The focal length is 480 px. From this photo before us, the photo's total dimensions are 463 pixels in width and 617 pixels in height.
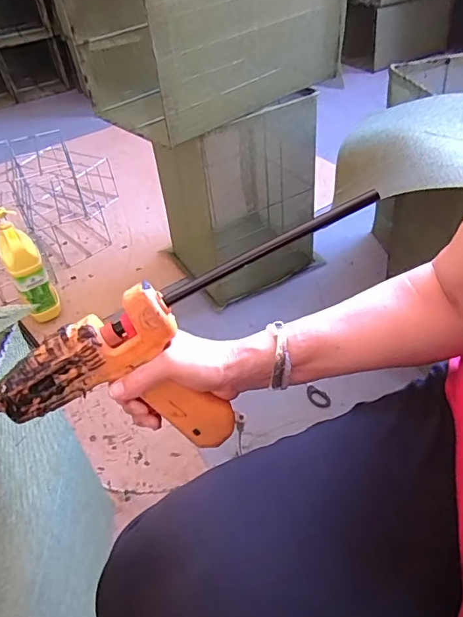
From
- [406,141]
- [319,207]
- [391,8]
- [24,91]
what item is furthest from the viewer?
[24,91]

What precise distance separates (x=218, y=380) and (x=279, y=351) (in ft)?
0.189

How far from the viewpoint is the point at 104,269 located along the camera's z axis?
1.246 meters

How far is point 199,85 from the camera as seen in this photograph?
2.494 feet

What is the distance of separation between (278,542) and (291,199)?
0.860 metres

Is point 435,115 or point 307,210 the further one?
point 307,210

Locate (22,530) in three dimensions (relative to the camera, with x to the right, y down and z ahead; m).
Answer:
(-0.205, 0.217, 0.482)

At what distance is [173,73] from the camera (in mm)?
715

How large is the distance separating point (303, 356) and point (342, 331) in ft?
0.135

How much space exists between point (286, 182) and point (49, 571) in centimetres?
82.7

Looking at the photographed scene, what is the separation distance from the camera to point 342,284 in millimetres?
1114

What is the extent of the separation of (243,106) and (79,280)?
0.626 meters

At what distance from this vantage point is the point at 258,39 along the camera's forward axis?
0.791 meters

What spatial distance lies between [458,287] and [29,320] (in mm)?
940

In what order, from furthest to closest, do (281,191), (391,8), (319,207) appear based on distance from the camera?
(391,8)
(319,207)
(281,191)

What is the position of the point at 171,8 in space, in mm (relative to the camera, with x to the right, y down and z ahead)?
(-84, -424, 657)

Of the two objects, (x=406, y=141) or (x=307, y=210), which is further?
(x=307, y=210)

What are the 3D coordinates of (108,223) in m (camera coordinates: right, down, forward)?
(-0.351, -0.246, 1.364)

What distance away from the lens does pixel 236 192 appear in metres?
1.215

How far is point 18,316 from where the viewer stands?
488 mm

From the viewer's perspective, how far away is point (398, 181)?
0.660m

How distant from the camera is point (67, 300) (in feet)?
3.781

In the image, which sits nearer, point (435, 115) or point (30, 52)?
point (435, 115)
